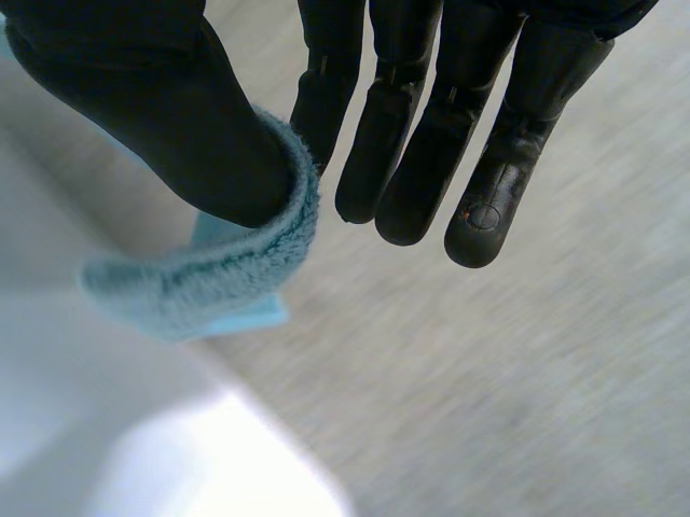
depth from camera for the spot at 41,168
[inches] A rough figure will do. About 23 in.
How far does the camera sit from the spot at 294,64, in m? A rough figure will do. Around 0.58 m.
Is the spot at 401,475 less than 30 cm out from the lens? no
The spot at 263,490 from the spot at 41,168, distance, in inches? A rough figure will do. Around 21 in.
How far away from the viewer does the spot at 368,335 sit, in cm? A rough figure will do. I'd estimate 60 cm.
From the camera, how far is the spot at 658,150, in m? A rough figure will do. Looks like 0.58 m.
